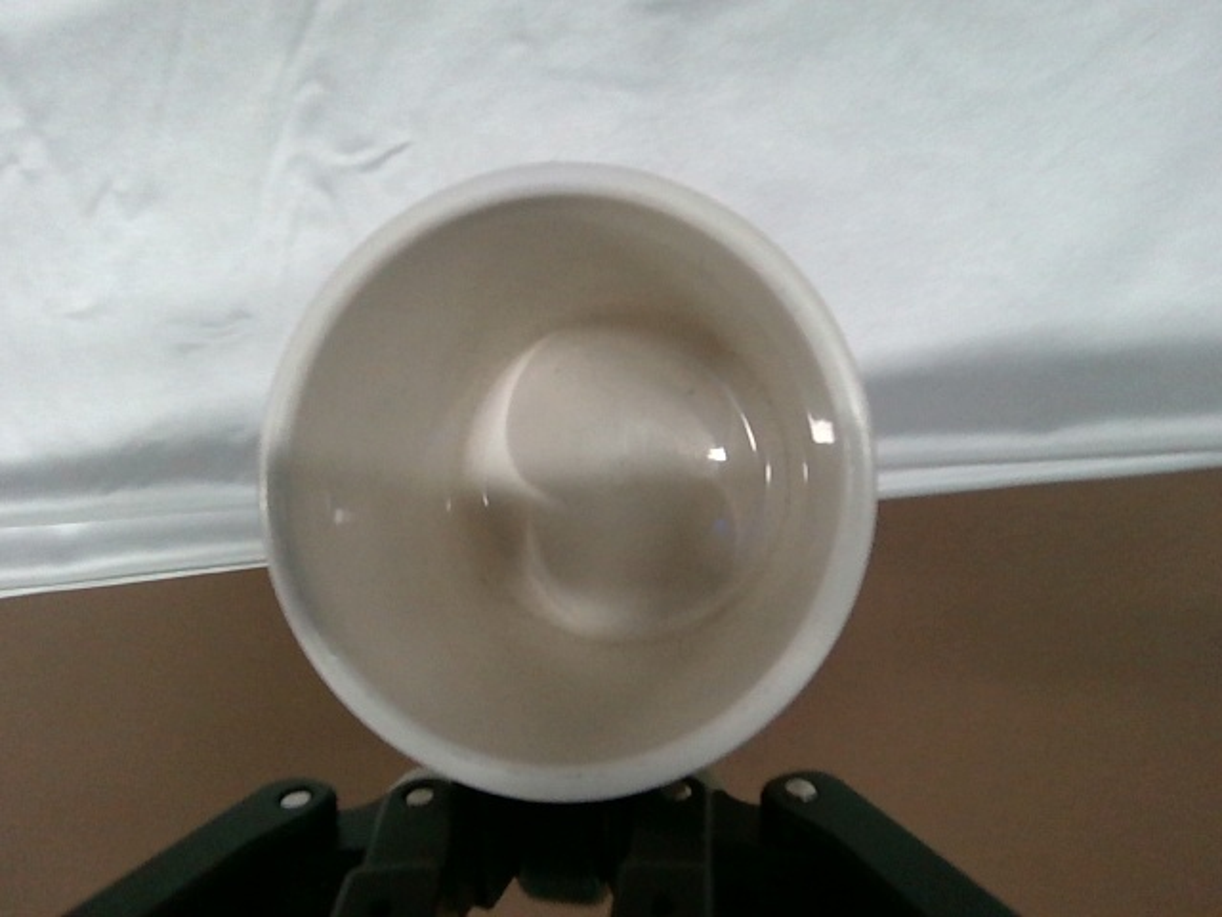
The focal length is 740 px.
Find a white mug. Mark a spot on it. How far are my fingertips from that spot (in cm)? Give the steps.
Where the fingertips would meet: pixel (566, 730), depth ≈ 16.4 cm
White mug: pixel (566, 459), depth ≈ 18.1 cm
Ahead = object depth − fingertip depth = 18.1 − 16.4 = 1.7 cm
Right of the fingertips ≈ -0.1 cm
Down from the fingertips ≈ -6.0 cm
Distance = √(ahead² + right² + down²) = √(1.7² + (-0.1)² + (-6.0)²) = 6.2 cm
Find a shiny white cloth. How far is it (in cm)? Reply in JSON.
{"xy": [990, 176], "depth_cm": 27.6}
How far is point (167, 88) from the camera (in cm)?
37.4
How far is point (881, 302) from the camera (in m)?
0.288
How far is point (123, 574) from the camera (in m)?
0.395
